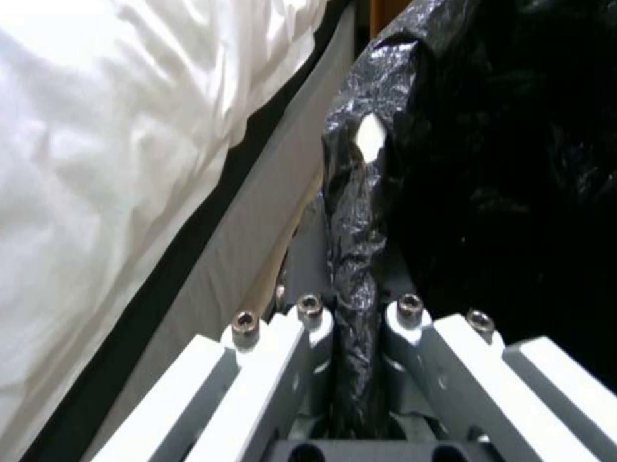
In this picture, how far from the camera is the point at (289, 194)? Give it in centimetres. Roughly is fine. 80 cm.
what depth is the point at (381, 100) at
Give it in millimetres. 121 mm.
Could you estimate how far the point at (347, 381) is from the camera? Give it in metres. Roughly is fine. 0.09 m.
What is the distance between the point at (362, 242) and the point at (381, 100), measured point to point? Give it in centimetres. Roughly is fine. 4 cm.
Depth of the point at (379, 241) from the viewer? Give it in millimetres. 103 mm.
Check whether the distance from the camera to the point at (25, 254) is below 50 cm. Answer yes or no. Yes.
